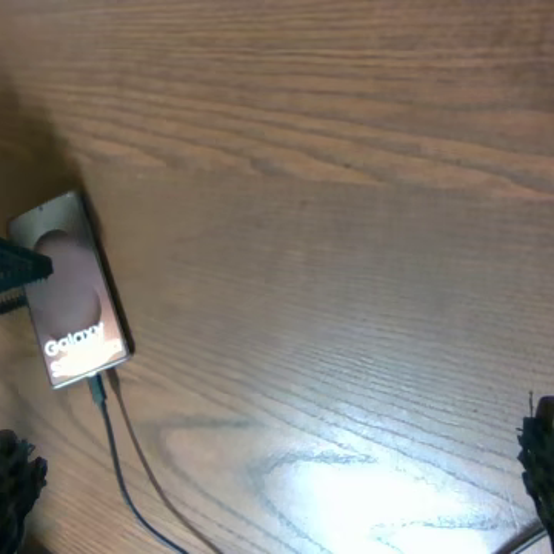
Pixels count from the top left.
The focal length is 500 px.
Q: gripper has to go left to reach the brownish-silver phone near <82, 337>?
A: Yes
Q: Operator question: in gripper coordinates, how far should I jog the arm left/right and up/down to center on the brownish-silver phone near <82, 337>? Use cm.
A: Left: 15.5 centimeters, then down: 15.7 centimeters
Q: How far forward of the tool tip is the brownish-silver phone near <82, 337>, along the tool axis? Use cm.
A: 29.6 centimeters
